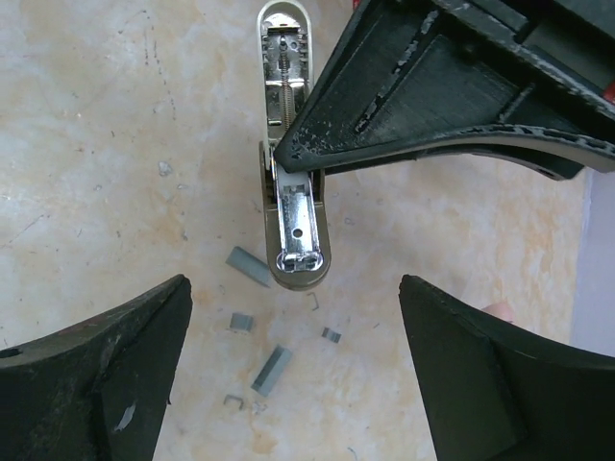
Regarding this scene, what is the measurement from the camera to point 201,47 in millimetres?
247

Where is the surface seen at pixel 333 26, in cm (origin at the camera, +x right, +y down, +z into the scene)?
(2.2, -16.9, 30.5)

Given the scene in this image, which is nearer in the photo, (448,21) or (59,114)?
(448,21)

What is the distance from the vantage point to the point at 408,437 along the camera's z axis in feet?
1.091

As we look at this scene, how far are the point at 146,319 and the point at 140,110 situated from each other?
0.543ft

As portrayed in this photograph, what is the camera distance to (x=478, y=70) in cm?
12.5

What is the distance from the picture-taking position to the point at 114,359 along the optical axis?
0.088 metres

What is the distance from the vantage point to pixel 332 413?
29.1 centimetres

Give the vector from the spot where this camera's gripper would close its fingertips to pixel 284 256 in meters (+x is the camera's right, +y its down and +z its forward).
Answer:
(-0.005, -0.011, 0.001)

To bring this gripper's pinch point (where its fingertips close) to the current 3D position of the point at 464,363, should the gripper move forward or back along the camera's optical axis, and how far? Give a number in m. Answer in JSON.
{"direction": "back", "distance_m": 0.055}

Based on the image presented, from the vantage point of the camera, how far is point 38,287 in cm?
19.7

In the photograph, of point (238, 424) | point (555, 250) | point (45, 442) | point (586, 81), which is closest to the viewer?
point (45, 442)

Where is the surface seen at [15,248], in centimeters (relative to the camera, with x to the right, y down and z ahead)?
(-15.1, 0.8, 19.3)

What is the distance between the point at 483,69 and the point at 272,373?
21.8cm

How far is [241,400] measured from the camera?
25.3 cm

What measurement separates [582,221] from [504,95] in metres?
0.508

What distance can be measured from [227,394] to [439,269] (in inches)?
8.84

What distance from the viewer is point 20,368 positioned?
62mm

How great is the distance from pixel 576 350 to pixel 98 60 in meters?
0.256

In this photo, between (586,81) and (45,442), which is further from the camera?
(586,81)

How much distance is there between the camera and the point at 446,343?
0.105m

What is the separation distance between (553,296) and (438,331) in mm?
453

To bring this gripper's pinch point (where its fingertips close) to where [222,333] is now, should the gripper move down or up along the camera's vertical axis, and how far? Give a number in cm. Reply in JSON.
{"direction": "down", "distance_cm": 4.6}

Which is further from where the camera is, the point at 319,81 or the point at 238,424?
the point at 238,424

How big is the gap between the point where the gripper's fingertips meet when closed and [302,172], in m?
0.046

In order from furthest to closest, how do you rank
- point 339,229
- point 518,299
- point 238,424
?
point 518,299
point 339,229
point 238,424

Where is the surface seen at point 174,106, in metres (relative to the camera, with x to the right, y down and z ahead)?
(-0.084, -0.081, 0.237)
